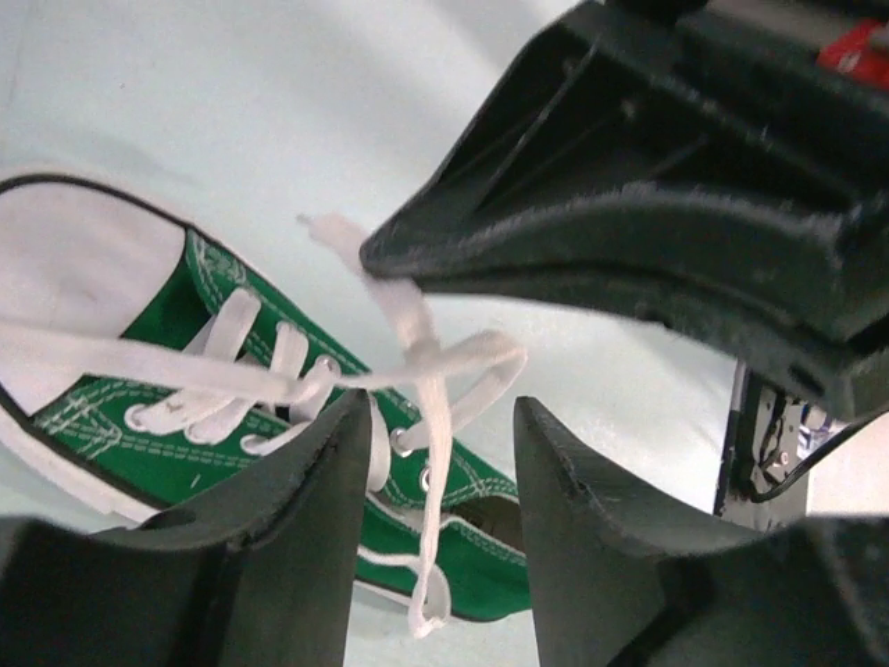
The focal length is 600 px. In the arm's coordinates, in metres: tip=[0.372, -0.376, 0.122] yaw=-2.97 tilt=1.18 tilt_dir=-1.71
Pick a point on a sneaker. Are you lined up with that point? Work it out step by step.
Sneaker: at (136, 361)
Going straight down, the gripper lands at: (273, 423)
Offset right in the picture ≈ -0.058 m
Offset up in the picture ≈ 0.014 m
Picture right, in the arm's axes = (cos(yaw), sin(yaw)) = (cos(-2.97), sin(-2.97)) = (-0.985, -0.171)
Picture up, in the arm's axes = (-sin(yaw), cos(yaw)) = (0.171, -0.985)
Move = offset right × picture right + offset up × picture up = -0.058 × (-0.985, -0.171) + 0.014 × (0.171, -0.985) = (0.060, -0.004) m
Target = tip + move = (0.372, -0.376) + (0.060, -0.004) = (0.432, -0.380) m
Distance to move = √(0.060² + (-0.004)²) = 0.060 m
Lined up (within 0.02 m)? 0.060 ≥ 0.02, so no
